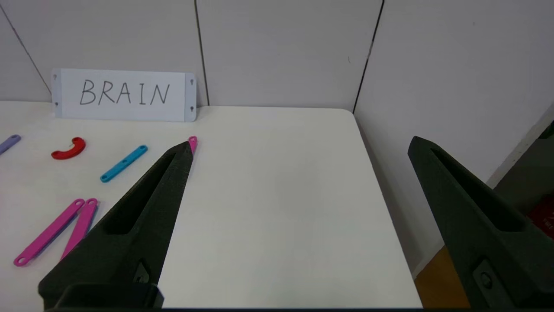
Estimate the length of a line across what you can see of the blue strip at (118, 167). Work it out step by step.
Real size ~ 11.3 cm
Edge pixels: (101, 181), (146, 146)
Size in pixels = sqrt((146 - 101)**2 + (181 - 146)**2) = 57 px
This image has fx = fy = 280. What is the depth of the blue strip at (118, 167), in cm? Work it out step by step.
Distance = focal length * real size / size in pixels = 280 * 11.3 / 57 = 55.5 cm
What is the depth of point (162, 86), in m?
0.687
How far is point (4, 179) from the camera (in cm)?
54.8
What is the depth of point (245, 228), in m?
0.495
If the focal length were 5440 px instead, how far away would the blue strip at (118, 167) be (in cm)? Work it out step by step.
Distance = focal length * real size / size in pixels = 5440 * 11.3 / 57 = 1078.5 cm
